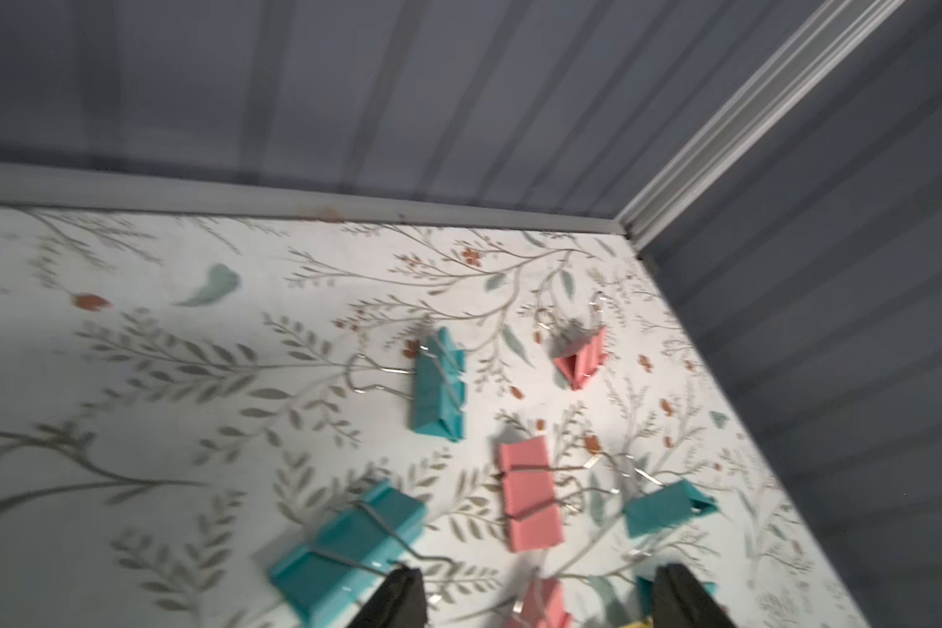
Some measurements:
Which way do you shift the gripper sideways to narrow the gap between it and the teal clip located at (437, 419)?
Left.

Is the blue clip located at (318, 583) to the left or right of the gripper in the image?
Left.

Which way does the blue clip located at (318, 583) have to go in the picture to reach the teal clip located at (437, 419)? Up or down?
Up.

